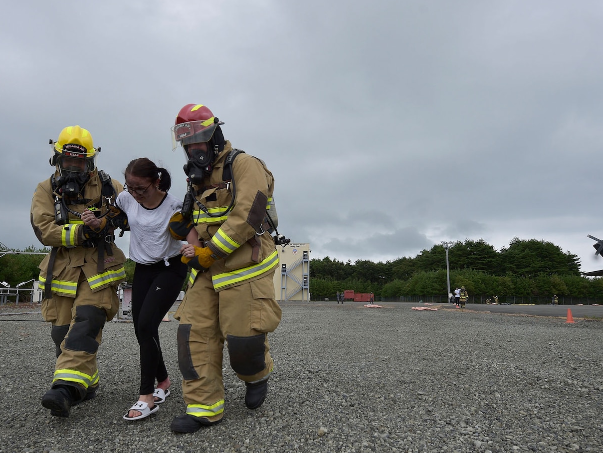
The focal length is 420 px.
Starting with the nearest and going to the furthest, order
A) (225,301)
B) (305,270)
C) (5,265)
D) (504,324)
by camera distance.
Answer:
(225,301) < (504,324) < (5,265) < (305,270)

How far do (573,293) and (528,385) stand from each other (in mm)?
75637

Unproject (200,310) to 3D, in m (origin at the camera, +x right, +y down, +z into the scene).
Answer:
(-0.70, 0.58, 2.99)

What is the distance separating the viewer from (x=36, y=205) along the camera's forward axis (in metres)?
3.40

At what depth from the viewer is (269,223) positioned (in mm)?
3186

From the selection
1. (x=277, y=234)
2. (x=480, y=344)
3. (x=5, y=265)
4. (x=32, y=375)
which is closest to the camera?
(x=277, y=234)

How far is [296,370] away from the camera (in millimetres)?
4674

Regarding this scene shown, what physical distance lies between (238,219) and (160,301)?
95 cm

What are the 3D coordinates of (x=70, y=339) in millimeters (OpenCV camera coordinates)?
(-1657, 809, 3112)

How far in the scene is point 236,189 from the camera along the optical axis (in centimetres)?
298

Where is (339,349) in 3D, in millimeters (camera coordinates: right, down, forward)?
(592, 1907, 6613)

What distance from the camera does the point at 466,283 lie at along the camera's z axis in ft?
207

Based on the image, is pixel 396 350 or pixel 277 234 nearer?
pixel 277 234

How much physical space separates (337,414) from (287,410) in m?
0.38

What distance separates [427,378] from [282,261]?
53.5 m

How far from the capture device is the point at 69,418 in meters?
3.03

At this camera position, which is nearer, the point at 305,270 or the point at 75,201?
the point at 75,201

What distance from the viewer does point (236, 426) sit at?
9.24 ft

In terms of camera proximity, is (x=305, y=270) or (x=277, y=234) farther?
(x=305, y=270)

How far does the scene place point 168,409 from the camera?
3232mm

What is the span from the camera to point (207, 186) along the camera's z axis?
317 cm

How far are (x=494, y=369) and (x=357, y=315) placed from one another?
13.9 m

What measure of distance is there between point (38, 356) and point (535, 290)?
75404mm
